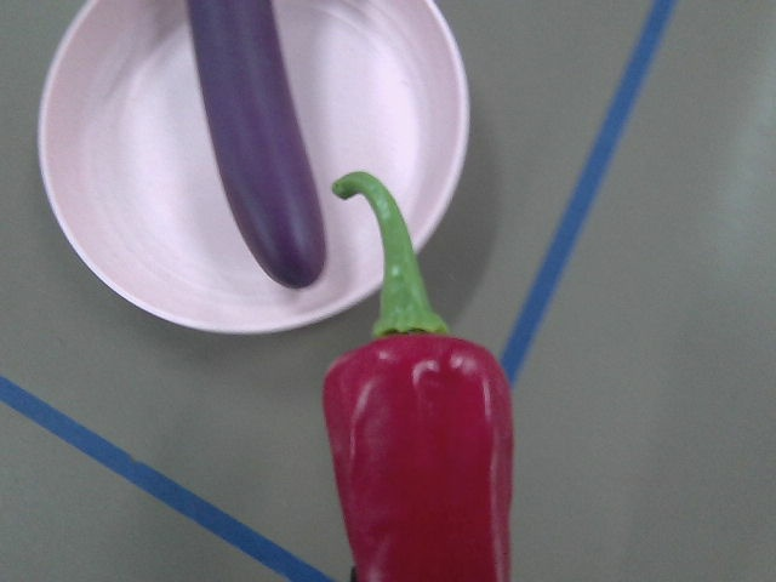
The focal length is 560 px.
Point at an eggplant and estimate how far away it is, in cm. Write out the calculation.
Position in the image: (264, 170)
Endpoints: (215, 151), (300, 130)
Size in pixels = sqrt((300 - 215)**2 + (151 - 130)**2) = 88 px
True size ~ 3.9 cm
Depth = focal length * true size / size in pixels = 560 * 3.9 / 88 = 24.8 cm
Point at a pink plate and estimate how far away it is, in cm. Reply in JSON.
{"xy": [376, 69], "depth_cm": 28.4}
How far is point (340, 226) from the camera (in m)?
0.272
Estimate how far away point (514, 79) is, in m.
0.280
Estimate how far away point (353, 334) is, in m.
0.264
